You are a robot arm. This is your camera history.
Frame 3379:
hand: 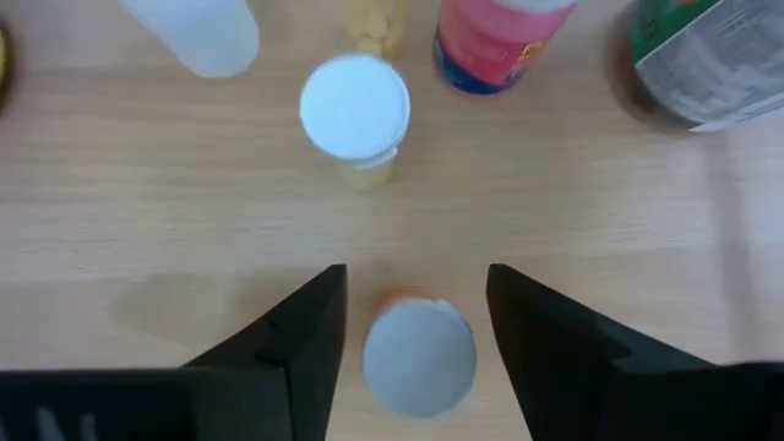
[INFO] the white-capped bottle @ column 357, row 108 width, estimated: 26 millimeters
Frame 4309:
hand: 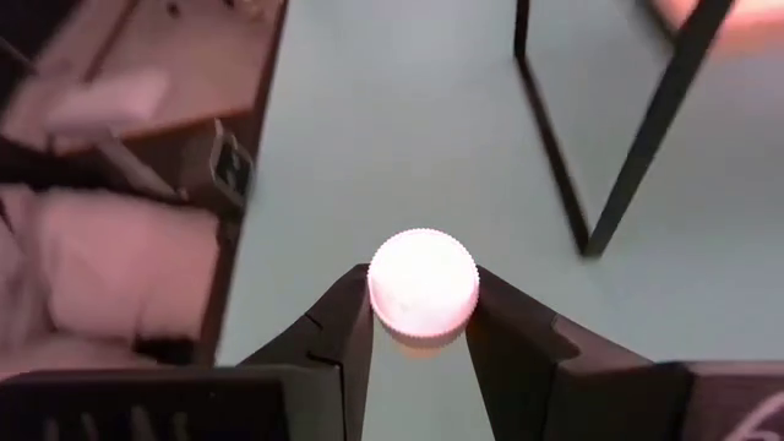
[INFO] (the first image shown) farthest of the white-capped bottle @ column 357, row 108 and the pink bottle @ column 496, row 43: The pink bottle
